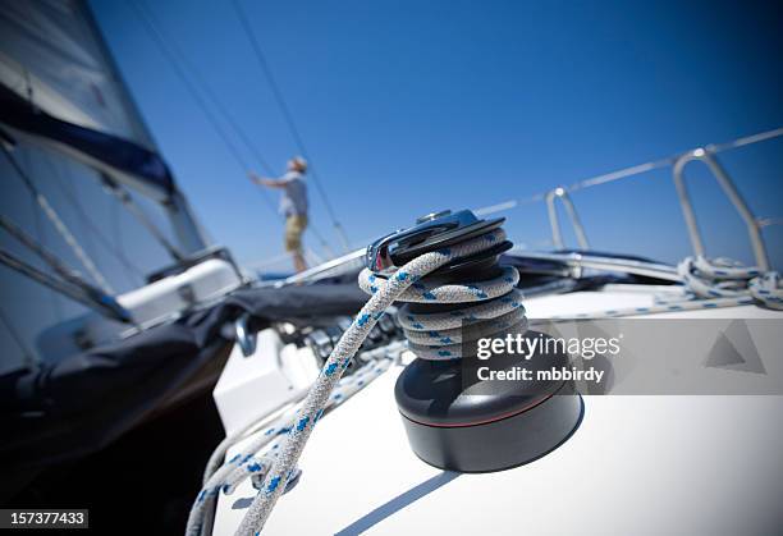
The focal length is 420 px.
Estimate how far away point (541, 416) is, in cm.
68.8
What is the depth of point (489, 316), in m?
0.703
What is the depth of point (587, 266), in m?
1.280
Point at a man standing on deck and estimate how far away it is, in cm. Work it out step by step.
Pixel: (292, 205)
Opposite edges: (288, 161), (300, 270)
Size in the image = sqrt((300 - 288)^2 + (270 - 161)^2) = 110 px
Actual size: about 85.0 cm
Distance from the camera = focal length * actual size / size in the image = 420 * 85.0 / 110 = 324.5 cm
